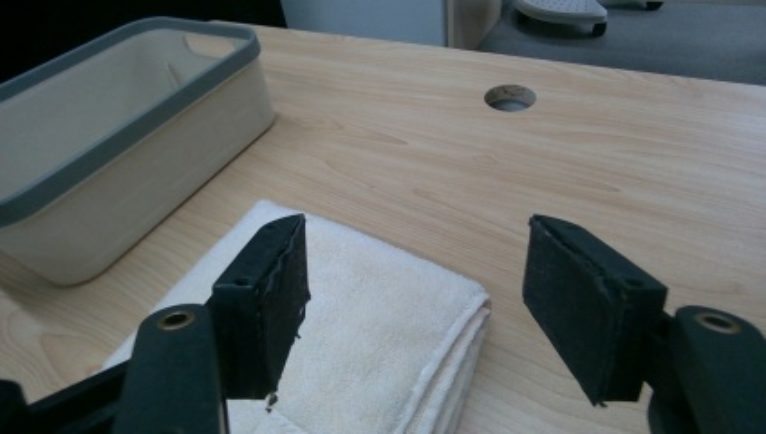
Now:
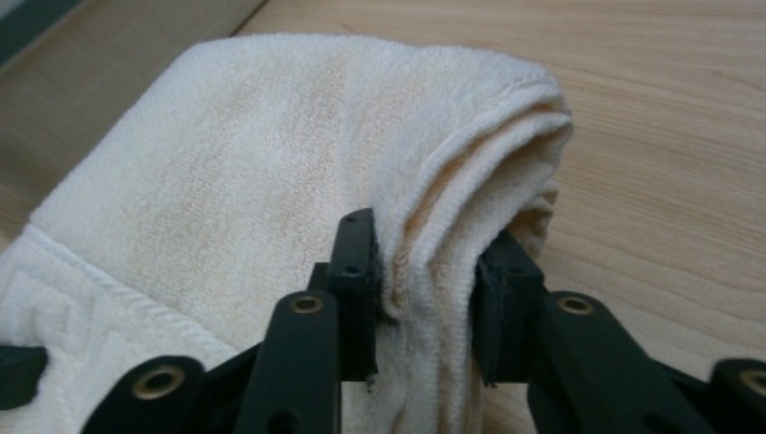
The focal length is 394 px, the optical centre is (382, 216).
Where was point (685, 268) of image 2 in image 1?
[537, 363]
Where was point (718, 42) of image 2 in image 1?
[569, 213]
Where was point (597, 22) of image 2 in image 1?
[500, 187]
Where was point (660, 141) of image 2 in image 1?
hidden
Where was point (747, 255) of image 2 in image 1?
hidden
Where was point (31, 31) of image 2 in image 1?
[101, 160]
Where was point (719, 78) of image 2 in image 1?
hidden
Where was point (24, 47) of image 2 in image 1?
[93, 171]
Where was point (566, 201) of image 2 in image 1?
hidden
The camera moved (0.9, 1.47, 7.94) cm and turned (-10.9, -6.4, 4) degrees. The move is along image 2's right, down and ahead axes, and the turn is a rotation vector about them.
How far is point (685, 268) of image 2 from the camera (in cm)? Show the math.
In image 1: (537, 363)
Lens distortion: small
With the camera's turn undone = (537, 363) rotated by (10.9, 6.4, -4) degrees = (589, 275)
Shift in x = 589 - 685 = -96 px
Pixels from centre = 589 - 382 = 207 px
Depth = (focal length * move right - pixels from centre * move ahead) / shift = (394 * 0.9 - 207 * 7.94) / (-96) = (354.6 - 1643.58) / (-96) = -1288.98 / (-96) = 13.4 cm
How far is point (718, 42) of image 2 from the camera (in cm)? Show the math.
In image 1: (569, 213)
Lens distortion: small
With the camera's turn undone = (569, 213) rotated by (10.9, 6.4, -4) degrees = (628, 118)
Shift in x = 628 - 718 = -90 px
Pixels from centre = 628 - 382 = 246 px
Depth = (focal length * move right - pixels from centre * move ahead) / shift = (394 * 0.9 - 246 * 7.94) / (-90) = (354.6 - 1953.24) / (-90) = -1598.64 / (-90) = 17.8 cm
